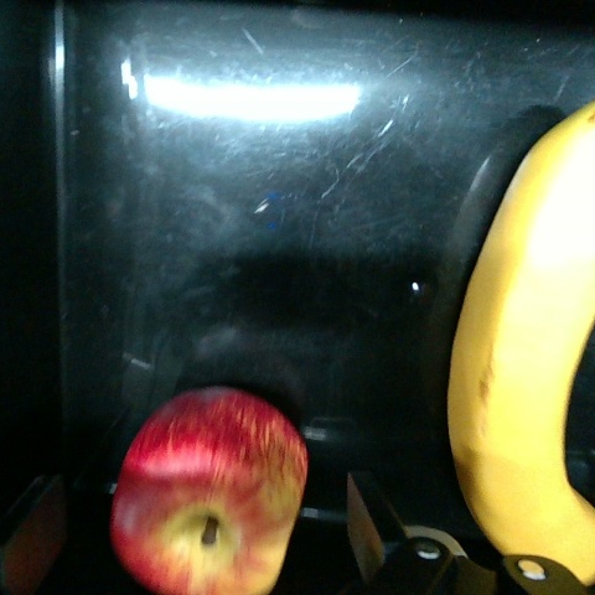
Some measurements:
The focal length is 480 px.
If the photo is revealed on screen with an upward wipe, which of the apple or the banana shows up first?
the apple
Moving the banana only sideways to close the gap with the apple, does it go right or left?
left
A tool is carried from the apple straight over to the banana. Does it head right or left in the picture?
right
